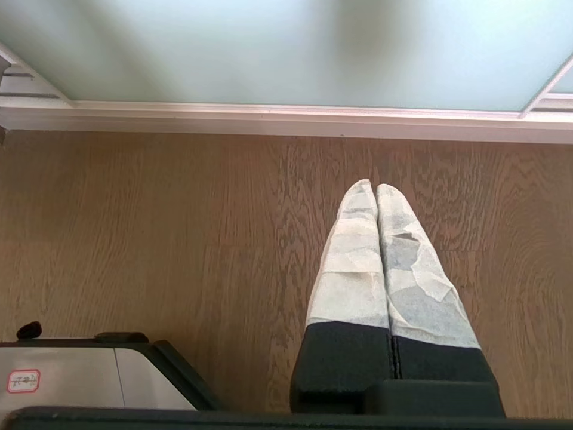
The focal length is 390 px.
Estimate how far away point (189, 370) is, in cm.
45.5
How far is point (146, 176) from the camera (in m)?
0.759
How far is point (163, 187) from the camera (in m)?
0.754
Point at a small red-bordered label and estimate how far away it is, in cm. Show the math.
Position in the image: (23, 380)
Opposite edges: (8, 381), (39, 381)
Apparent span = 39 - 8 = 31 px
Physical span ≈ 3.5 cm
Depth = focal length * physical span / apparent span = 390 * 3.5 / 31 = 44.0 cm
